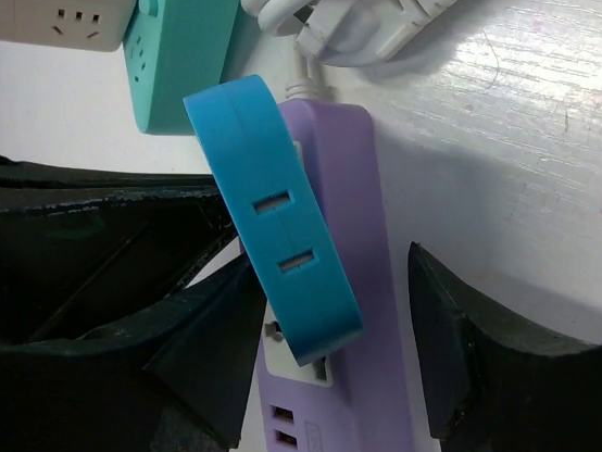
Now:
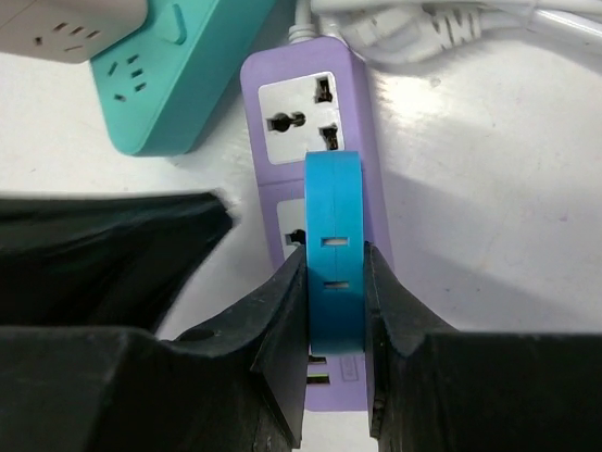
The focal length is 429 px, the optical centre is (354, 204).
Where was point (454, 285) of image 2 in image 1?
hidden
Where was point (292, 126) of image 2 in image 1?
moved
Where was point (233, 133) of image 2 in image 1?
hidden
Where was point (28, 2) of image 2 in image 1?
out of view
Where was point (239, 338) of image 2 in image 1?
on the gripper
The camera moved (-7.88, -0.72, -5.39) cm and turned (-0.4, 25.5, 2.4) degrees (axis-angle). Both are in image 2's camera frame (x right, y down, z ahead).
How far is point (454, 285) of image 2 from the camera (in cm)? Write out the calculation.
In image 1: hidden, so can't triangulate
Depth by eye ≈ 19.9 cm
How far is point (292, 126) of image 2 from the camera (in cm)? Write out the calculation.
In image 1: it moved, so can't triangulate
Depth by eye ≈ 17.6 cm
